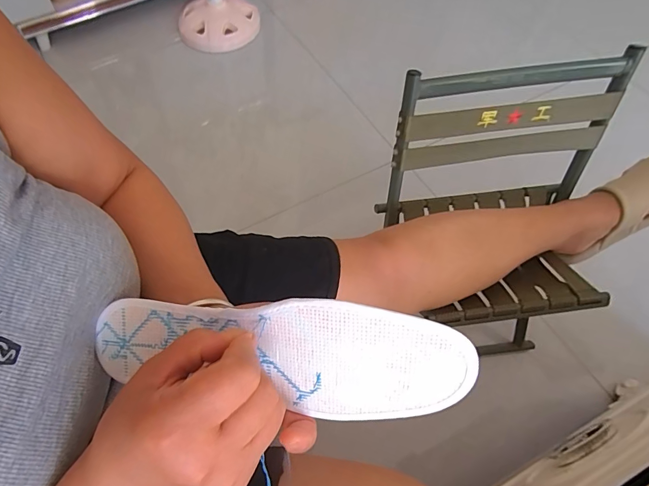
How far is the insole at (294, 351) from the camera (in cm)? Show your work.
Edges: (98, 360), (478, 360)
Real size ≈ 25.2 cm
Size in the image = 478 - 98 = 380 px
Focal length ≈ 380 px
Depth = focal length · real size / size in the image = 380 · 25.2 / 380 = 25.2 cm
